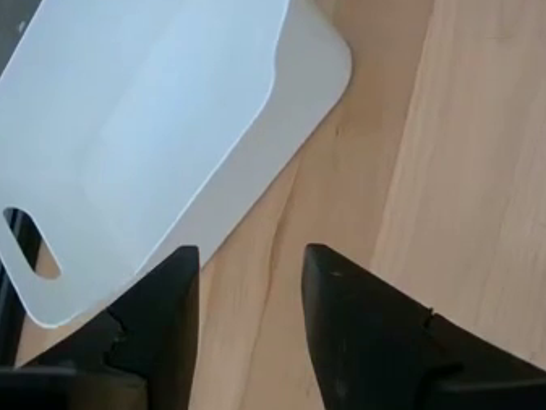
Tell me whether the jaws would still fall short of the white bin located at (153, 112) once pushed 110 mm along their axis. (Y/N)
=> Y
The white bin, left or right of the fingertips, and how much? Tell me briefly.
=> Roughly 44 mm left.
